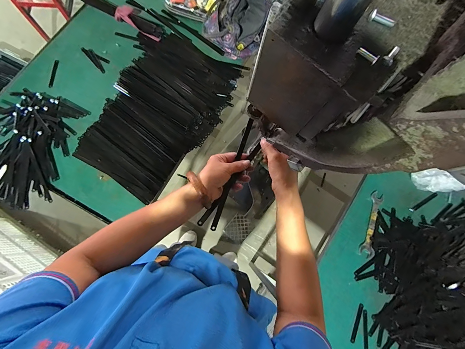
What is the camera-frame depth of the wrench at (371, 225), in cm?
68.0
